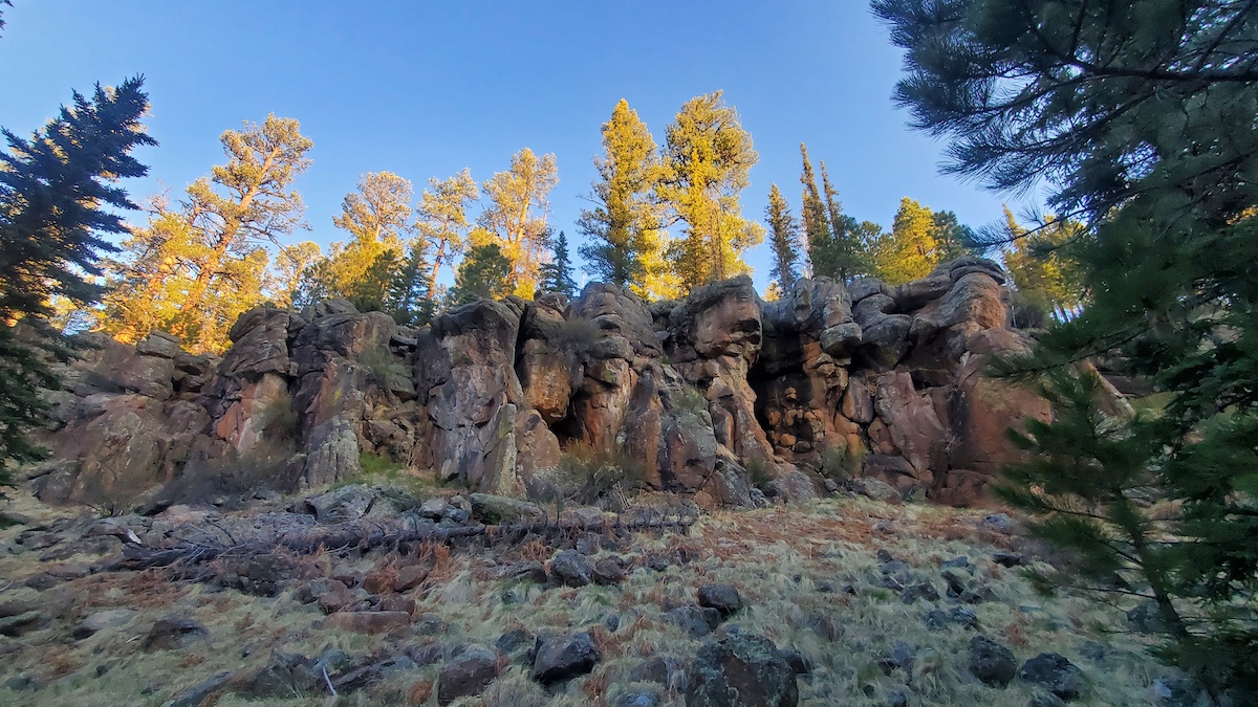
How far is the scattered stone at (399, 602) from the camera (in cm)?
476.2
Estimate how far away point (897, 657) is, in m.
3.604
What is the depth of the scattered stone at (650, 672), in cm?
338.7
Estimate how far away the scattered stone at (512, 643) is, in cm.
402.3
